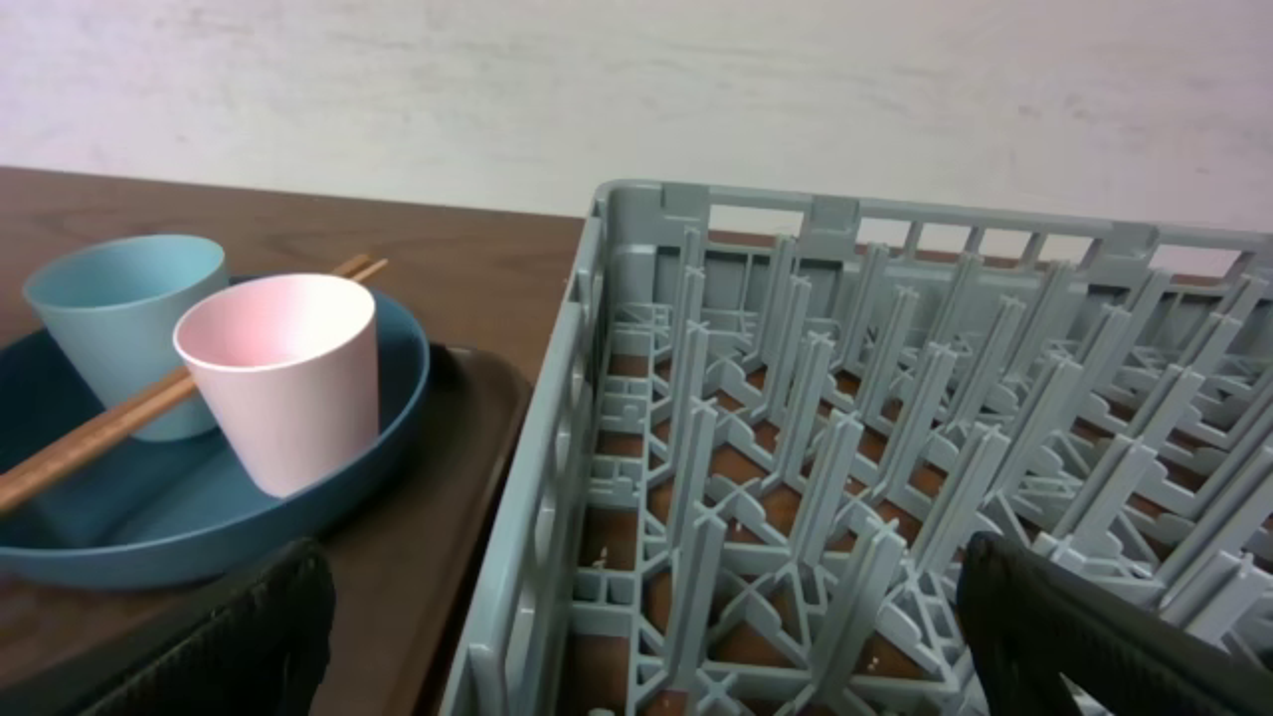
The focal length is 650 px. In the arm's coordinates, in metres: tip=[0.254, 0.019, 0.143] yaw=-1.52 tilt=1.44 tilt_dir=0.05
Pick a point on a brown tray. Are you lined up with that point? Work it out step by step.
Brown tray: at (404, 547)
Going straight down, the gripper lands: below the image
Offset right in the image ≈ -0.093 m
Offset up in the image ≈ 0.131 m
Image right, in the arm's axes = (cos(yaw), sin(yaw)) = (cos(-1.52), sin(-1.52)) = (0.051, -0.999)
Image up, in the arm's axes = (-sin(yaw), cos(yaw)) = (0.999, 0.051)
Move = offset right × image right + offset up × image up = -0.093 × (0.051, -0.999) + 0.131 × (0.999, 0.051) = (0.126, 0.100) m
Goal = tip + move = (0.254, 0.019) + (0.126, 0.100) = (0.380, 0.119) m
Distance to move = √(0.126² + 0.100²) = 0.161 m
Lined up (within 0.02 m)? 0.161 ≥ 0.02, so no
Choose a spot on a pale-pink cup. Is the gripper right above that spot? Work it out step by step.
Pale-pink cup: at (275, 339)
Going straight down, the gripper lands: below the image
Offset right in the image ≈ -0.163 m
Offset up in the image ≈ 0.194 m
Image right, in the arm's axes = (cos(yaw), sin(yaw)) = (cos(-1.52), sin(-1.52)) = (0.051, -0.999)
Image up, in the arm's axes = (-sin(yaw), cos(yaw)) = (0.999, 0.051)
Move = offset right × image right + offset up × image up = -0.163 × (0.051, -0.999) + 0.194 × (0.999, 0.051) = (0.185, 0.173) m
Goal = tip + move = (0.254, 0.019) + (0.185, 0.173) = (0.439, 0.192) m
Distance to move = √(0.185² + 0.173²) = 0.253 m
Lined up (within 0.02 m)? 0.253 ≥ 0.02, so no
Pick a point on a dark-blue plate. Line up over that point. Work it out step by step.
Dark-blue plate: at (156, 518)
Going straight down, the gripper lands: below the image
Offset right in the image ≈ -0.204 m
Offset up in the image ≈ 0.137 m
Image right, in the arm's axes = (cos(yaw), sin(yaw)) = (cos(-1.52), sin(-1.52)) = (0.051, -0.999)
Image up, in the arm's axes = (-sin(yaw), cos(yaw)) = (0.999, 0.051)
Move = offset right × image right + offset up × image up = -0.204 × (0.051, -0.999) + 0.137 × (0.999, 0.051) = (0.126, 0.211) m
Goal = tip + move = (0.254, 0.019) + (0.126, 0.211) = (0.380, 0.230) m
Distance to move = √(0.126² + 0.211²) = 0.246 m
Lined up already (within 0.02 m)? 0.246 ≥ 0.02, so no
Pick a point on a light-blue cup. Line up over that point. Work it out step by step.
Light-blue cup: at (126, 271)
Going straight down, the gripper lands: below the image
Offset right in the image ≈ -0.248 m
Offset up in the image ≈ 0.224 m
Image right, in the arm's axes = (cos(yaw), sin(yaw)) = (cos(-1.52), sin(-1.52)) = (0.051, -0.999)
Image up, in the arm's axes = (-sin(yaw), cos(yaw)) = (0.999, 0.051)
Move = offset right × image right + offset up × image up = -0.248 × (0.051, -0.999) + 0.224 × (0.999, 0.051) = (0.211, 0.259) m
Goal = tip + move = (0.254, 0.019) + (0.211, 0.259) = (0.465, 0.278) m
Distance to move = √(0.211² + 0.259²) = 0.334 m
Lined up already (within 0.02 m)? 0.334 ≥ 0.02, so no
